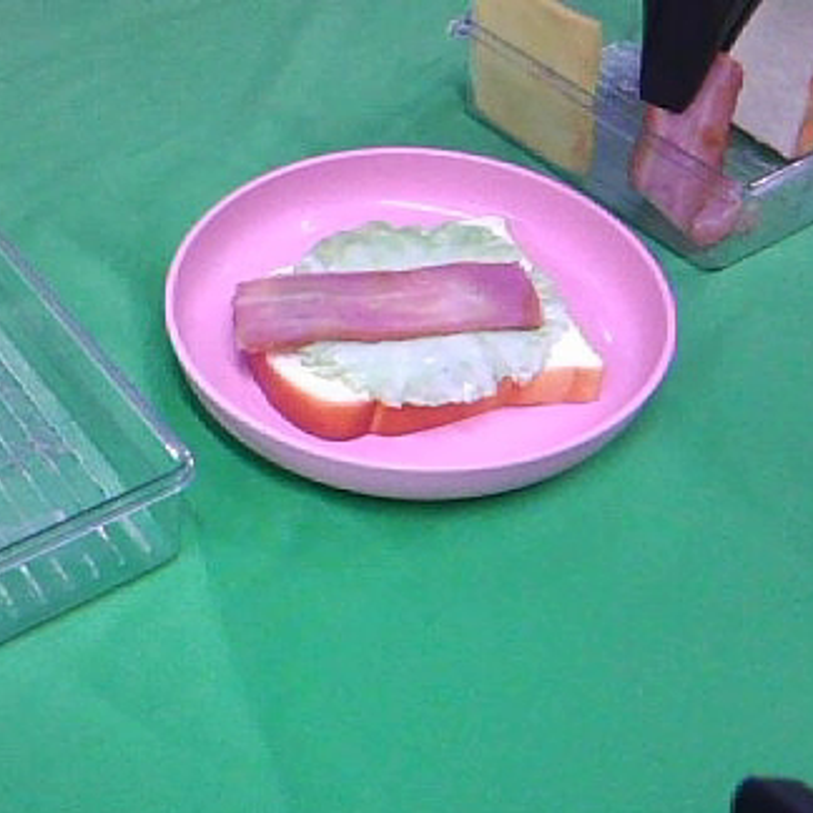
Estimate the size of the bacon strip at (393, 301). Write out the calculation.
True span ≈ 12.5 cm
Opposite edges: (234, 316), (534, 289)
Span in pixels = √((534 - 234)² + (316 - 289)²) = 301 px
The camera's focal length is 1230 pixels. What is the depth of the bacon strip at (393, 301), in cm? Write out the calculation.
Depth = focal length · true span / span in pixels = 1230 · 12.5 / 301 = 51.1 cm
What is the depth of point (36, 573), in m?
0.42
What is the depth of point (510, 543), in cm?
46.9
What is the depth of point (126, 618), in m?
0.45
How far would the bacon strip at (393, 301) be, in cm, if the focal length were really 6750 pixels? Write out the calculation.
Depth = focal length · true span / span in pixels = 6750 · 12.5 / 301 = 280.3 cm
